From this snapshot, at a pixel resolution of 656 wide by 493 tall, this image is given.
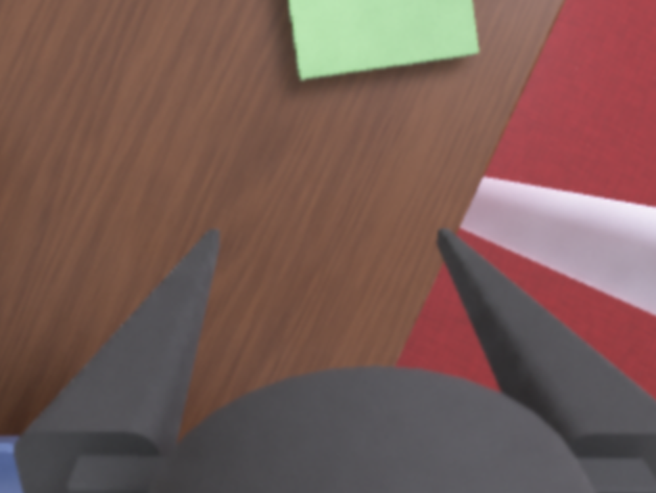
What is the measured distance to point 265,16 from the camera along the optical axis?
0.217 meters

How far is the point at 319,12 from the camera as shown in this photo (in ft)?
0.693

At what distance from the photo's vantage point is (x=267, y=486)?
2.40 inches

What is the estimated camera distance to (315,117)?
0.746 feet

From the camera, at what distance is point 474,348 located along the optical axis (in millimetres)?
1251

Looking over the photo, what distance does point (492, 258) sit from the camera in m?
1.218

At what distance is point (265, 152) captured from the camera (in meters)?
0.228

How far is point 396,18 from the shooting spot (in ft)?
0.707

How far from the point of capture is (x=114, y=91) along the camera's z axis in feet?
0.705
